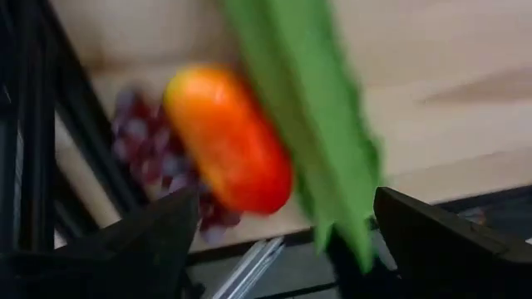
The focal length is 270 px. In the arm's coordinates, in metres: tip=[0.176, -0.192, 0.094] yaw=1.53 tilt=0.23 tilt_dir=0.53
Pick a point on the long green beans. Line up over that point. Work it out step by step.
Long green beans: pixel (307, 124)
Where the gripper would land: (270, 128)
Offset right in the picture: about 0.023 m
Offset up in the picture: about 0.000 m
Picture right, in the arm's axes = (cos(yaw), sin(yaw)) = (cos(1.53), sin(1.53)) = (0.041, 0.999)
Picture up, in the arm's axes = (-sin(yaw), cos(yaw)) = (-0.999, 0.041)
Move = offset right * picture right + offset up * picture up = 0.023 * (0.041, 0.999) + 0.000 * (-0.999, 0.041) = (0.001, 0.023) m
Goal = tip + move = (0.176, -0.192) + (0.001, 0.023) = (0.177, -0.169) m
Length of the move = sqrt(0.001^2 + 0.023^2) = 0.023 m
Already lined up (within 0.02 m)? 0.023 >= 0.02, so no
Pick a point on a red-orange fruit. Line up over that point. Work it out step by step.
Red-orange fruit: pixel (229, 137)
Where the gripper would land: (270, 128)
Offset right in the picture: about -0.026 m
Offset up in the picture: about 0.000 m
Picture right, in the arm's axes = (cos(yaw), sin(yaw)) = (cos(1.53), sin(1.53)) = (0.041, 0.999)
Picture up, in the arm's axes = (-sin(yaw), cos(yaw)) = (-0.999, 0.041)
Move = offset right * picture right + offset up * picture up = -0.026 * (0.041, 0.999) + 0.000 * (-0.999, 0.041) = (-0.001, -0.026) m
Goal = tip + move = (0.176, -0.192) + (-0.001, -0.026) = (0.175, -0.218) m
Length of the move = sqrt((-0.001)^2 + (-0.026)^2) = 0.026 m
Already lined up (within 0.02 m)? 0.026 >= 0.02, so no
